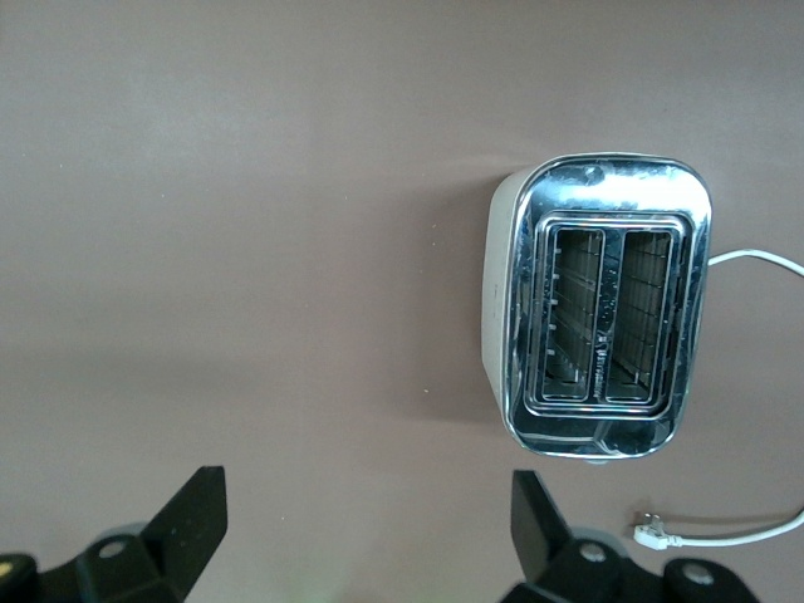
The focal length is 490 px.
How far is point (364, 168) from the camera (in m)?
0.55
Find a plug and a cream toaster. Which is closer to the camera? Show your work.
Plug: at (653, 534), depth ≈ 59.6 cm
Cream toaster: at (603, 320), depth ≈ 38.0 cm
Depths: 38.0 < 59.6
Answer: cream toaster
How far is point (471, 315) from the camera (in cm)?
57.1
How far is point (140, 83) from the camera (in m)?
0.54
